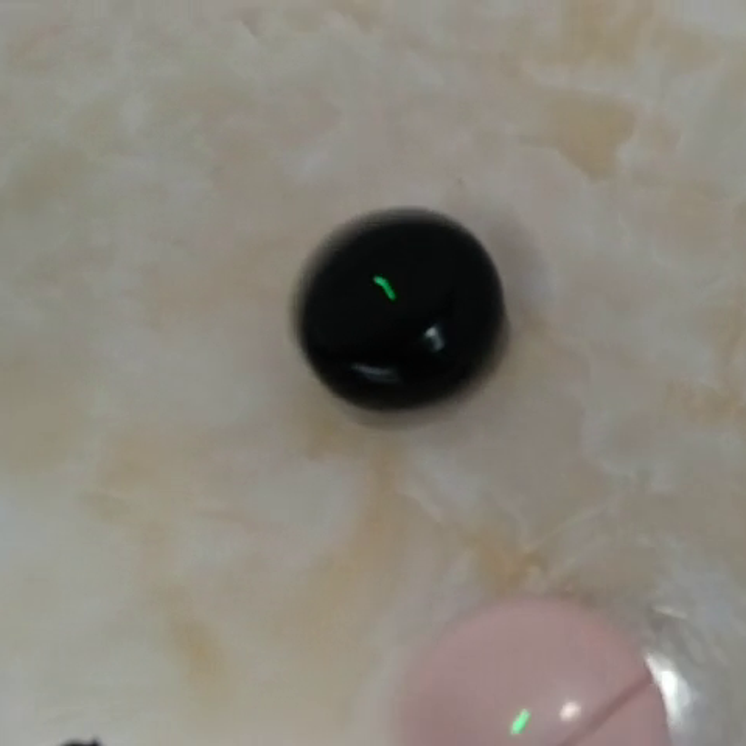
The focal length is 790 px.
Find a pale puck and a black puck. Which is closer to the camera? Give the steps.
Pale puck: pixel (543, 676), depth ≈ 14.9 cm
Black puck: pixel (403, 308), depth ≈ 17.1 cm
Comparison: 14.9 < 17.1
Closer: pale puck
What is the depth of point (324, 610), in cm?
16.5
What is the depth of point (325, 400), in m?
0.190
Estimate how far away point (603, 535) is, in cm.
15.9
